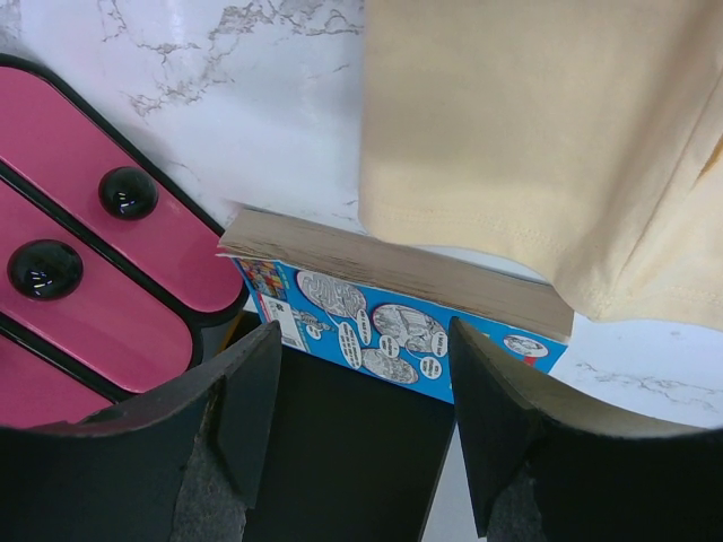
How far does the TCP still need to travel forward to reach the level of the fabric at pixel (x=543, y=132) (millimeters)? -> 61 millimeters
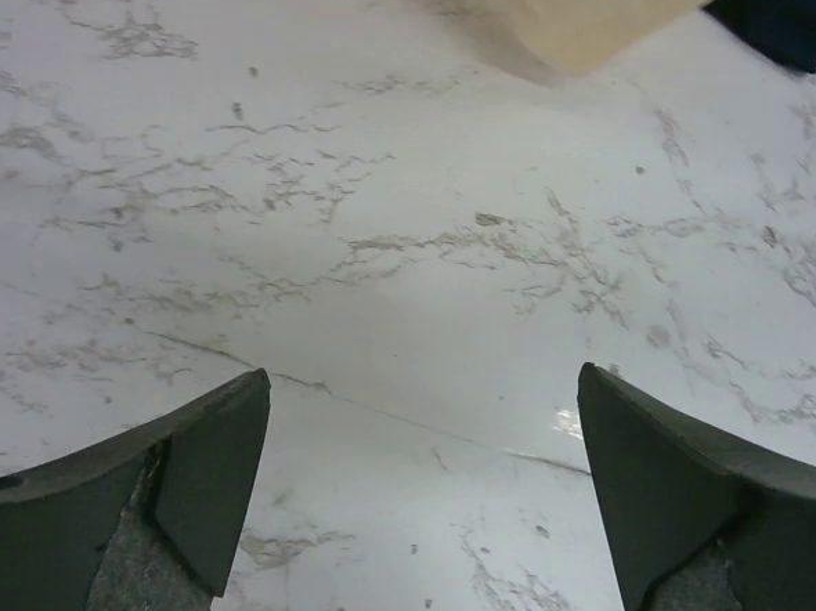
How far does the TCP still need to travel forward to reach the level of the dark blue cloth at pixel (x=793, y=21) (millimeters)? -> 271 millimeters
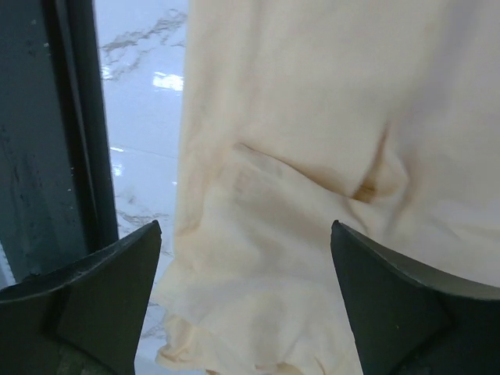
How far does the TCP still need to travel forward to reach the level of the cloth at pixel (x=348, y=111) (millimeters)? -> 72 millimeters
